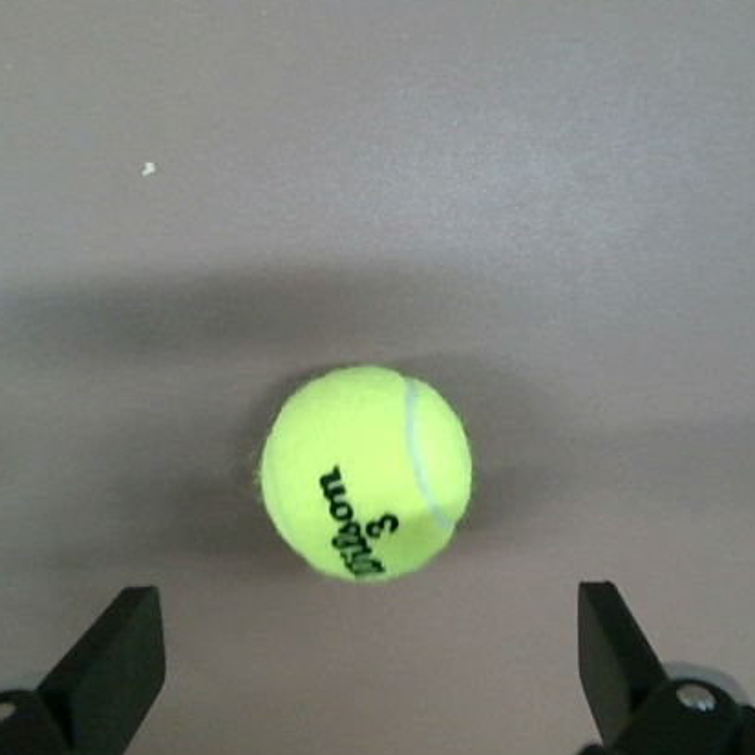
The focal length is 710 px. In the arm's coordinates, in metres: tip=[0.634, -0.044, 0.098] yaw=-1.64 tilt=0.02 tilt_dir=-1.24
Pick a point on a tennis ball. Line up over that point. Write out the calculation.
Tennis ball: pixel (366, 452)
Going straight down, the gripper lands at: (376, 530)
Offset right in the picture ~ -0.003 m
Offset up in the picture ~ 0.022 m
Picture right, in the arm's axes = (cos(yaw), sin(yaw)) = (cos(-1.64), sin(-1.64)) = (-0.069, -0.998)
Picture up, in the arm's axes = (-sin(yaw), cos(yaw)) = (0.998, -0.069)
Move = offset right * picture right + offset up * picture up = -0.003 * (-0.069, -0.998) + 0.022 * (0.998, -0.069) = (0.022, 0.001) m
New position = tip + move = (0.634, -0.044) + (0.022, 0.001) = (0.656, -0.043) m
Distance to move = sqrt(0.022**2 + 0.001**2) = 0.022 m
Lined up to begin with (within 0.02 m)? 0.022 >= 0.02, so no
